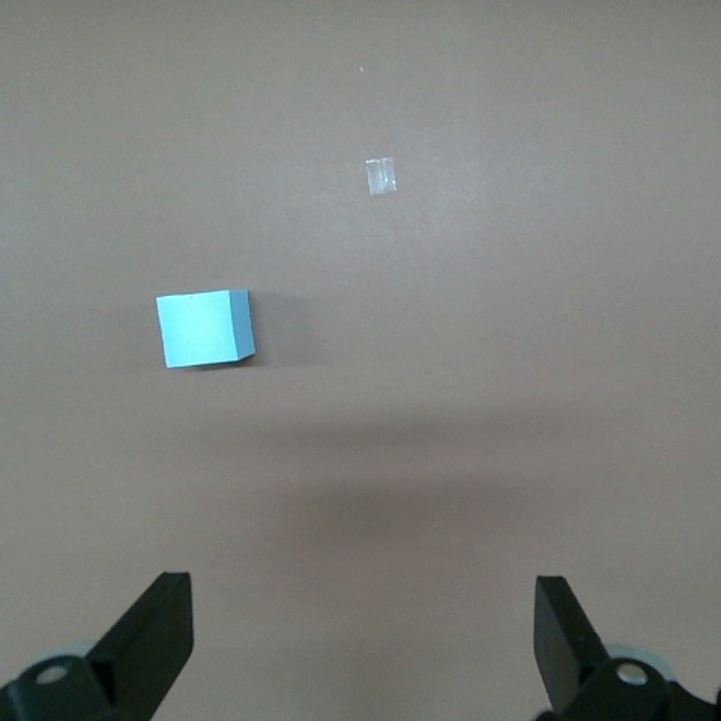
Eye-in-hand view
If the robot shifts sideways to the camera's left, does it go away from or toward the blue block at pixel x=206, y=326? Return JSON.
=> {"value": "toward"}
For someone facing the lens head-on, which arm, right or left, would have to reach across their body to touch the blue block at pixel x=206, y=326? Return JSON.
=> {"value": "left"}
